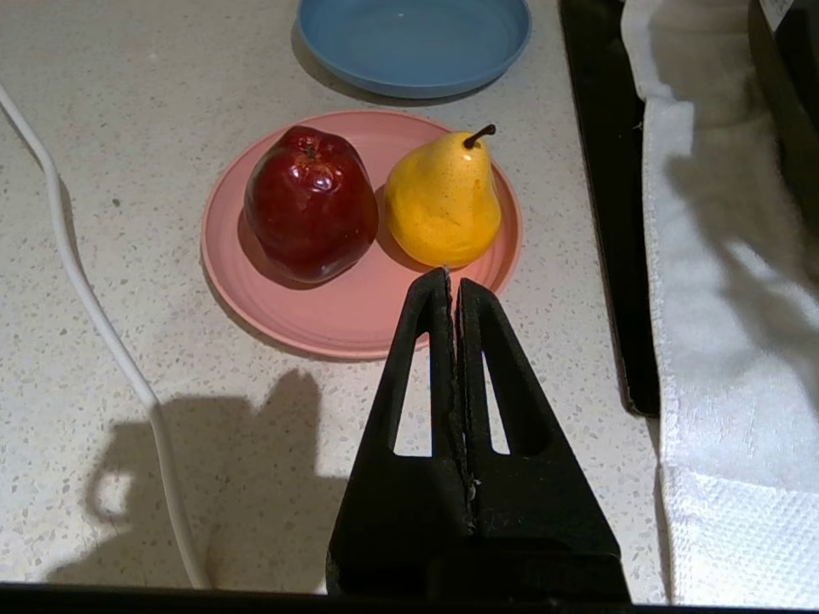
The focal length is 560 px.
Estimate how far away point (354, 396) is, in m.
0.303
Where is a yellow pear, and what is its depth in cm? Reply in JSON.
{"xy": [443, 205], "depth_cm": 29.5}
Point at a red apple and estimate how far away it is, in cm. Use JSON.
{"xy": [310, 201], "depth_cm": 27.4}
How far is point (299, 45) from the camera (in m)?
0.463
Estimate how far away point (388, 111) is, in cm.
39.0
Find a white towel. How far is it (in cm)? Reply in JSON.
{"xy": [798, 369], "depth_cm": 31.1}
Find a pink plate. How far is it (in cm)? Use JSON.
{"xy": [333, 318], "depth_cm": 31.8}
